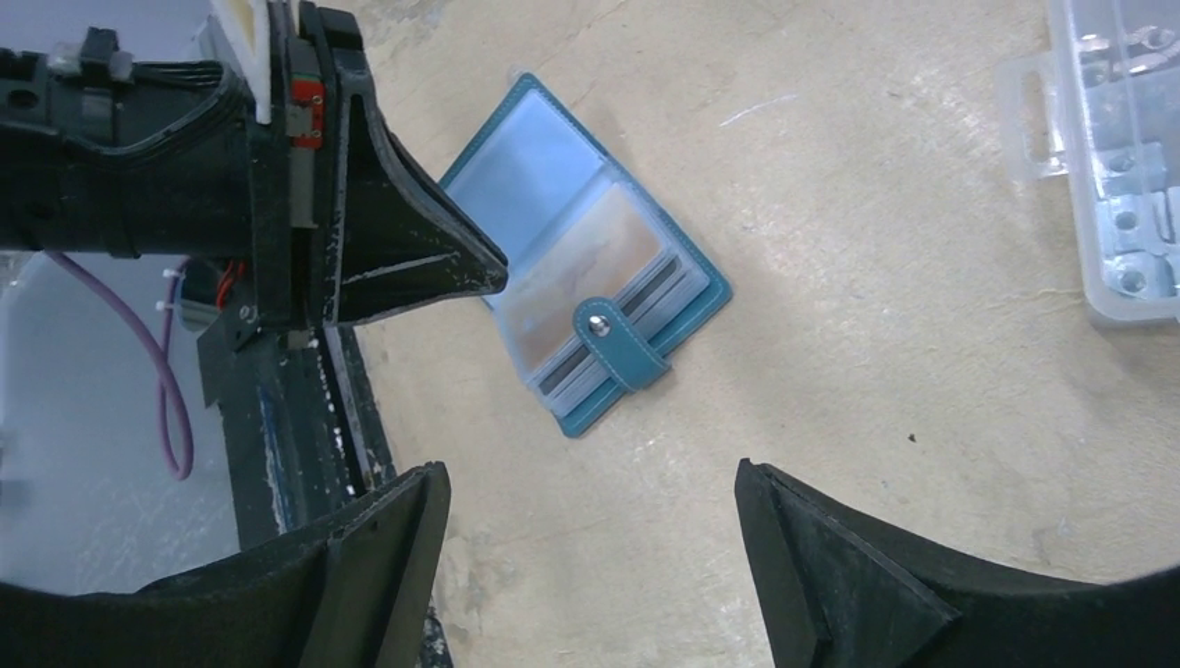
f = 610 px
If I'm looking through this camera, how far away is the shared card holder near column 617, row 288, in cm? Roughly 26.8 cm.
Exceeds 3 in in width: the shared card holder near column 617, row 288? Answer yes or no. yes
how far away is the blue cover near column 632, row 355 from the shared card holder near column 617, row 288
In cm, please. About 3.4 cm apart.
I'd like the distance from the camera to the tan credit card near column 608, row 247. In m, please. Somewhere near 0.280 m.
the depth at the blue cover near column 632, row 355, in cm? Estimated at 25.2 cm.
